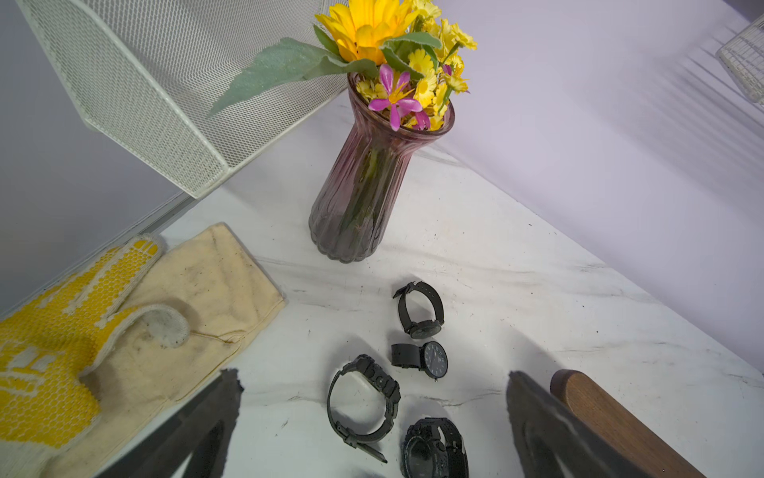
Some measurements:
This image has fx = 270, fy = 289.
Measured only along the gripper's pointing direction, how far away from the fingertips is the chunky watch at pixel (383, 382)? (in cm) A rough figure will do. Roughly 12 cm.
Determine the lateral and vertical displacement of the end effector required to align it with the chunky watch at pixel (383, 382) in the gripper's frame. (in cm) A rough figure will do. 1 cm right, 16 cm down.
